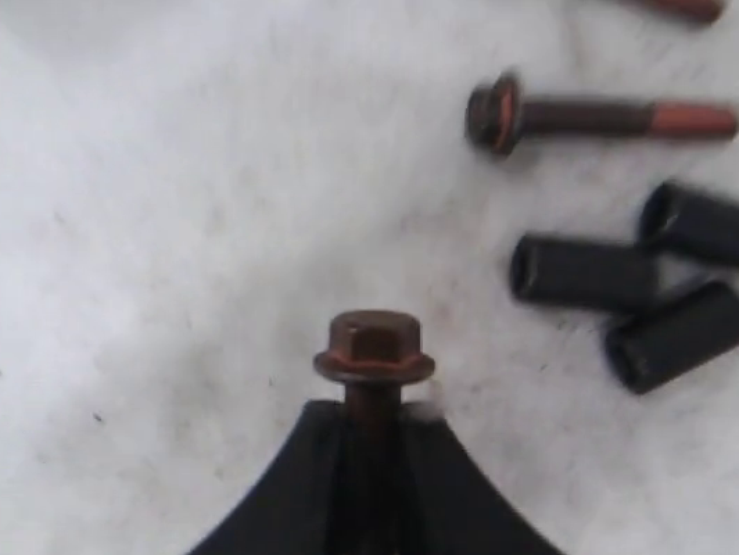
How far away from the viewer does the bolt at 373,360 sit in centimeters? No need to be exact. Write numbers in words.
Eleven centimetres.
closest to cam between pixel 325,412 and pixel 261,182?
Pixel 325,412.
What's the z-distance of pixel 343,260 from the camera in centimeters? No need to be exact. Write numbers in words.
Eighteen centimetres.
